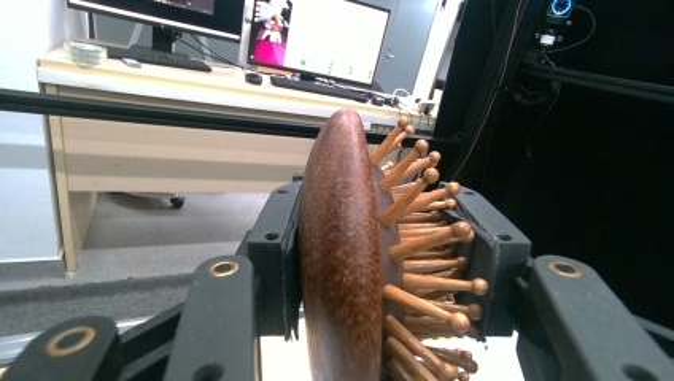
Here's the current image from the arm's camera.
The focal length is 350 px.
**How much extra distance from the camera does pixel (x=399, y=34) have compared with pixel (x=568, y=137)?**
11.0 ft

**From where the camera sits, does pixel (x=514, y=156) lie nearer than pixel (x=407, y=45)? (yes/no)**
yes

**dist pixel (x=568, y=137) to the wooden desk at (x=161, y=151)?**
4.7 ft

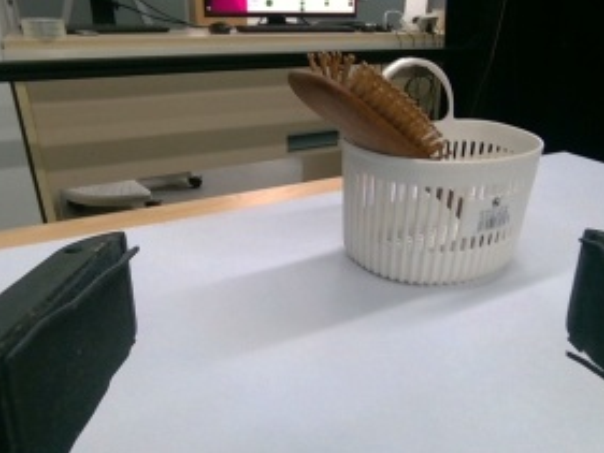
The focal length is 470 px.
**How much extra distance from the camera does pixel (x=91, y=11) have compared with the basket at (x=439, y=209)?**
4.4 ft

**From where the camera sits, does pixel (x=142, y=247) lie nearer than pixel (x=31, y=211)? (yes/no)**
yes

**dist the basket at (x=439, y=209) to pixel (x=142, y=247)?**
0.8 ft

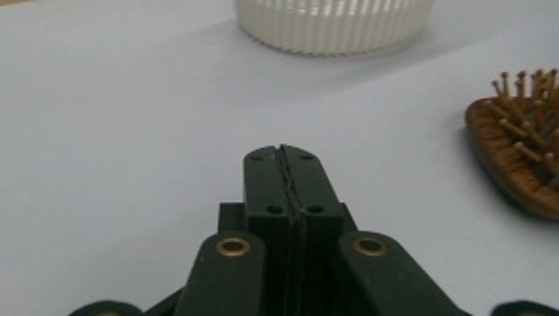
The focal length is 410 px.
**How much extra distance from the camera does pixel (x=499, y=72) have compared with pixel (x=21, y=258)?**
0.4 ft

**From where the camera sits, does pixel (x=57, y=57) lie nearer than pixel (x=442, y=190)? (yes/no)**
no

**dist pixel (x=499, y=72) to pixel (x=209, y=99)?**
0.6 ft

